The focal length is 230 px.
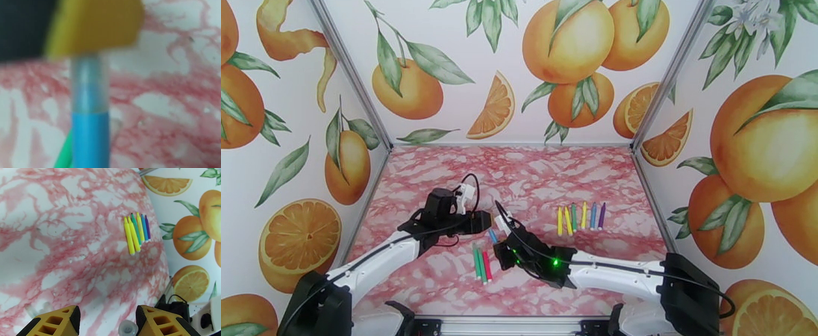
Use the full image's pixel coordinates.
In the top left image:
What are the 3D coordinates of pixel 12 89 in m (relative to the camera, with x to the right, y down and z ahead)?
(-0.127, 0.006, 0.274)

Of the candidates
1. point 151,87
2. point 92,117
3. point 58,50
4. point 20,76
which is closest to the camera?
point 58,50

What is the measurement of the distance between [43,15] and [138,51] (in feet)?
0.717

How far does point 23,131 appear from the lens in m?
0.243

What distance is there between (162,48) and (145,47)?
20 mm

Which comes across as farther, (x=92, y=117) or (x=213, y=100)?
(x=213, y=100)

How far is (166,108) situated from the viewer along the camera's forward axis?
22.1 cm

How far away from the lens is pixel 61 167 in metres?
0.203

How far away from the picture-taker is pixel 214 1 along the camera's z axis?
271 mm

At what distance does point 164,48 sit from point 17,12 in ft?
0.740

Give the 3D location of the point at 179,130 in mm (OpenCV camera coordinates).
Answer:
(68, 44, 208)

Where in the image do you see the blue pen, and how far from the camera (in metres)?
(90, 155), 0.076 metres

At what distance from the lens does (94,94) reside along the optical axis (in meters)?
0.075

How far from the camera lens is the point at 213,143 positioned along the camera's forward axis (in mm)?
195

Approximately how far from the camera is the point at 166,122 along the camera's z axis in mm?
215

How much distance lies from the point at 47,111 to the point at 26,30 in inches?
8.45

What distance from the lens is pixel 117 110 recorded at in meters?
0.232

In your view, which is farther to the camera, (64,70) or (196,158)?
(64,70)
